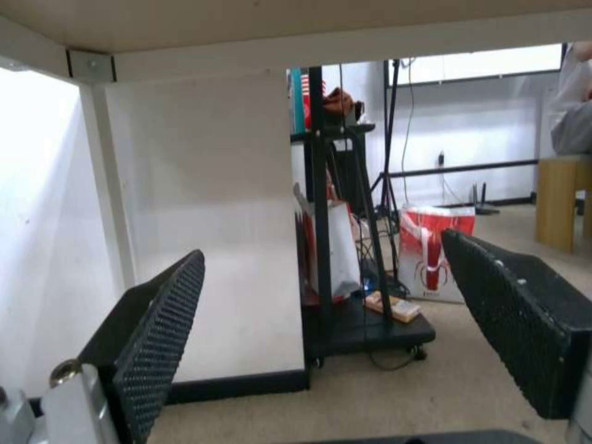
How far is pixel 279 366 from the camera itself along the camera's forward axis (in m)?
0.88

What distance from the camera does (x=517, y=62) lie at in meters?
2.46

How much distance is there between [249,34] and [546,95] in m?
3.26

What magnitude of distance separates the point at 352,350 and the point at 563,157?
1701mm

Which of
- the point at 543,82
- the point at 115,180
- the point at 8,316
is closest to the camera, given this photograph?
the point at 115,180

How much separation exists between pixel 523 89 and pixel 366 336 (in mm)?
2957

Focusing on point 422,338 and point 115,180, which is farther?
point 422,338

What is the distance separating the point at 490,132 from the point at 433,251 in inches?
87.44

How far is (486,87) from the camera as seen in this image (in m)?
2.82

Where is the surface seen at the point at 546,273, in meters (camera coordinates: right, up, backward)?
(0.069, -0.010, -0.083)

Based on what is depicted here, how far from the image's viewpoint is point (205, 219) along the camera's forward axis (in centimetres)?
80.2

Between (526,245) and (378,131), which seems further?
(378,131)

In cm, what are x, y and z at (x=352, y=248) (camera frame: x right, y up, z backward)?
(19.4, -5.7, -108.5)

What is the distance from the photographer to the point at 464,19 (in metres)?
0.62

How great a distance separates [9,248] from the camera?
2.604 feet

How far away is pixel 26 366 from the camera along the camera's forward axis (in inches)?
33.60

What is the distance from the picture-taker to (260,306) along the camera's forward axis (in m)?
0.85
